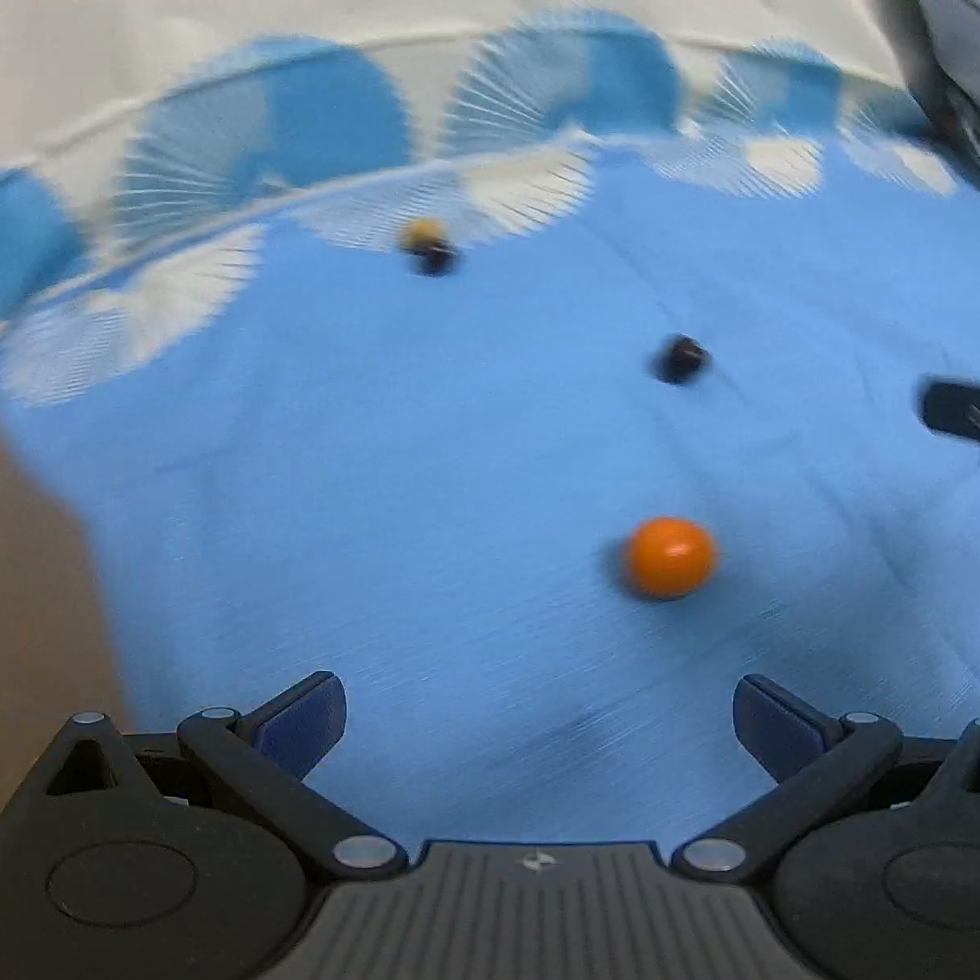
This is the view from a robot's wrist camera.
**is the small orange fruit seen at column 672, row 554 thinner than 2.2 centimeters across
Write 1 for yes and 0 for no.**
0

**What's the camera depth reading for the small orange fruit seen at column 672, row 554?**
It's 24.6 centimeters away.

